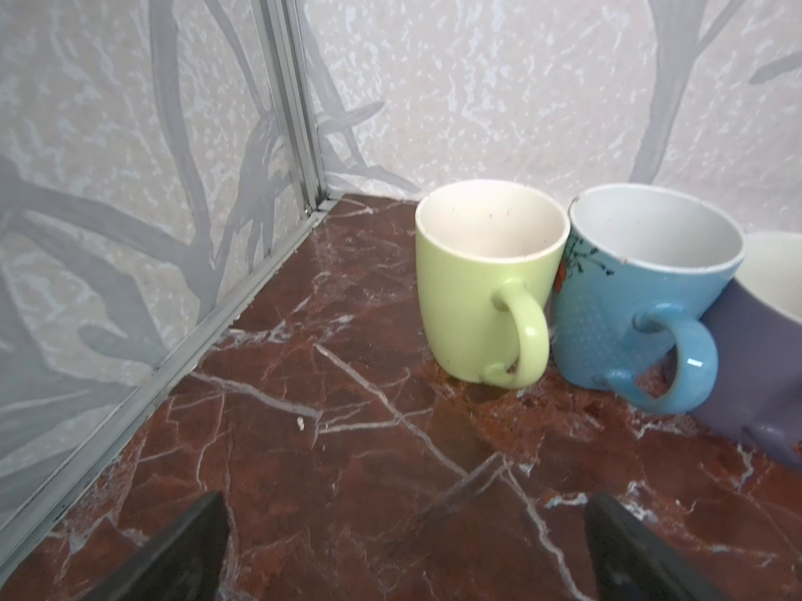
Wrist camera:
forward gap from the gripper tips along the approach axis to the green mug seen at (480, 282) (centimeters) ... 9.6
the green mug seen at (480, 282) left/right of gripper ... right
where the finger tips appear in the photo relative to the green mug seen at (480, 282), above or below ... below
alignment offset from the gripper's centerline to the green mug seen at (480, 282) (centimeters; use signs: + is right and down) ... [3.4, -2.3]
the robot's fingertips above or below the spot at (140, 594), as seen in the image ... above
